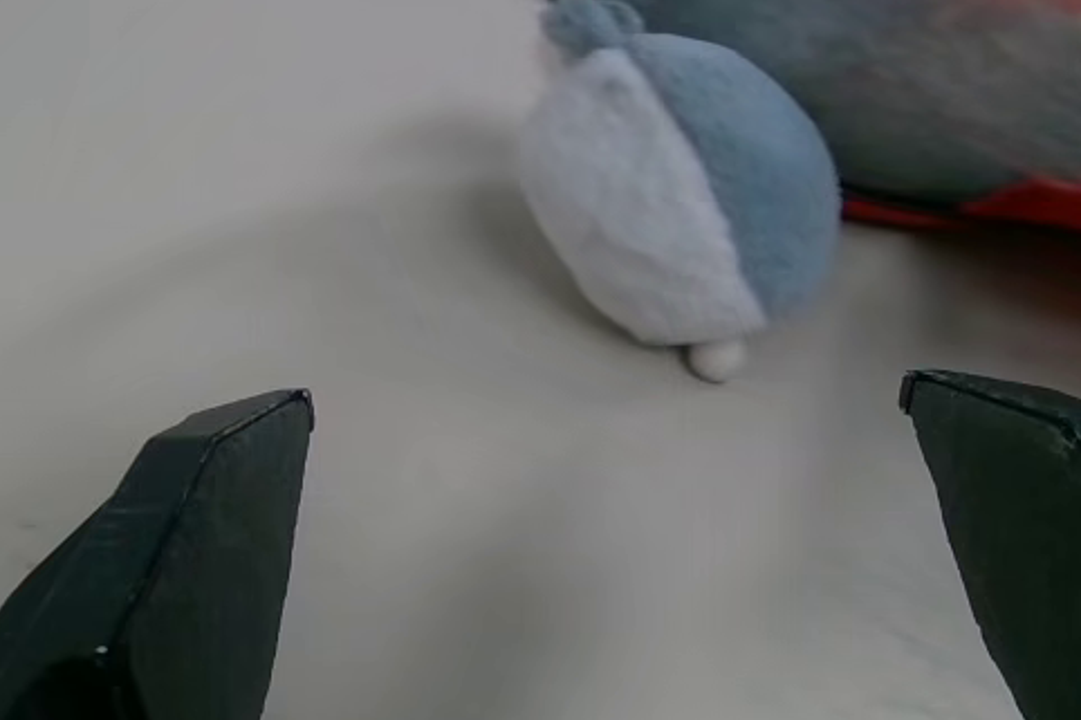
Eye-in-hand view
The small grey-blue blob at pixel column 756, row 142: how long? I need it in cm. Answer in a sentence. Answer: From one end to the other, the small grey-blue blob at pixel column 756, row 142 is roughly 5.1 cm.
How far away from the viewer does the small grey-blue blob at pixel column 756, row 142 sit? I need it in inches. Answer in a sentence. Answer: The range from the camera to the small grey-blue blob at pixel column 756, row 142 is 6.3 in.
